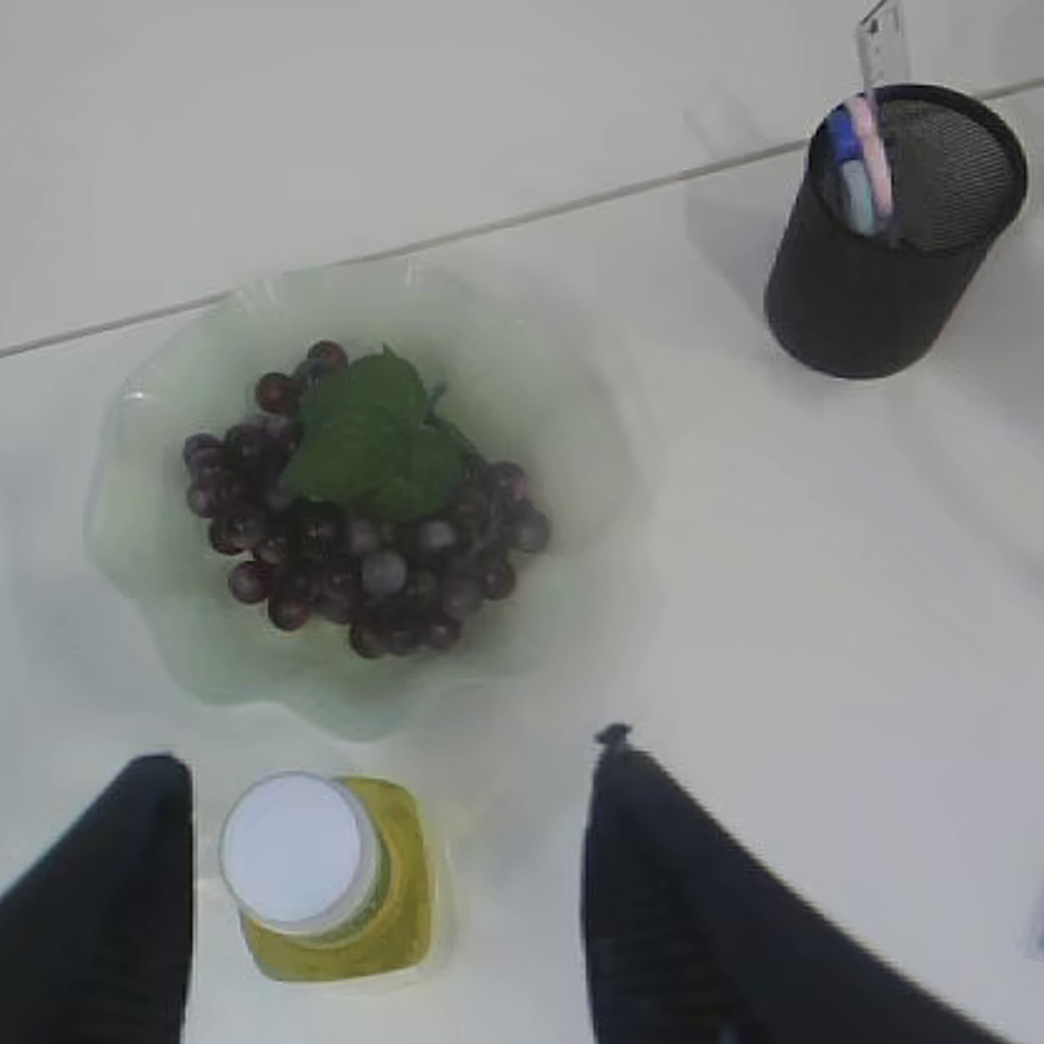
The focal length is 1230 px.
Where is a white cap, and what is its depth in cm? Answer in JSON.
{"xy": [299, 852], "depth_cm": 32.0}
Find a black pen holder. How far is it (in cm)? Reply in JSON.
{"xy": [854, 306], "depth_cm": 52.5}
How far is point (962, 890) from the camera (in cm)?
48.5
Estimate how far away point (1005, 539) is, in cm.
53.7
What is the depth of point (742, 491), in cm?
56.0
